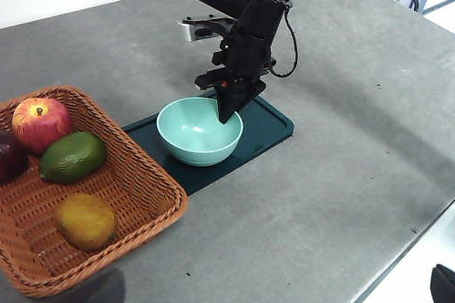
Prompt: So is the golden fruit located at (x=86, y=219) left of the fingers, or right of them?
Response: left

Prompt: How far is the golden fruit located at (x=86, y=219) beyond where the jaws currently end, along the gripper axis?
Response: 31.2 cm

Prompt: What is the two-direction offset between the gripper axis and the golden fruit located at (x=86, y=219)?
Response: left 21.6 cm / down 13.3 cm

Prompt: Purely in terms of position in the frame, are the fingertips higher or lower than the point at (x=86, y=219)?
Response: lower

